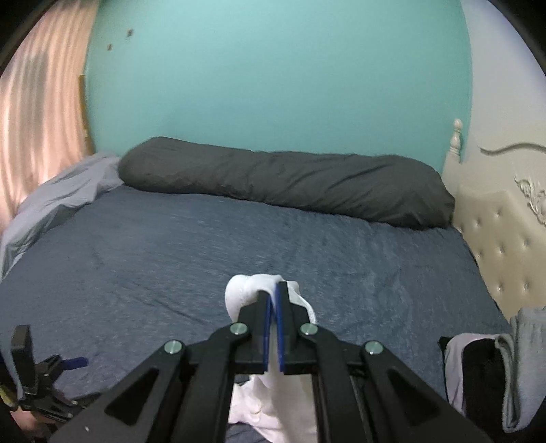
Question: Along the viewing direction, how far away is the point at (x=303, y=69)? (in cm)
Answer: ~78 centimeters

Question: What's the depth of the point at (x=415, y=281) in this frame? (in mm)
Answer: ~550 millimeters

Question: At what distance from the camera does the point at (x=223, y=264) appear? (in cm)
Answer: ~62 centimeters

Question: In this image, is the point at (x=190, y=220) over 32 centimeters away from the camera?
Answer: yes

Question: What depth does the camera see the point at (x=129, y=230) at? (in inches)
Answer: ~28 inches

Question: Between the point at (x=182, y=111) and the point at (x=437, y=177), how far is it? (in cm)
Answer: ~145 centimeters

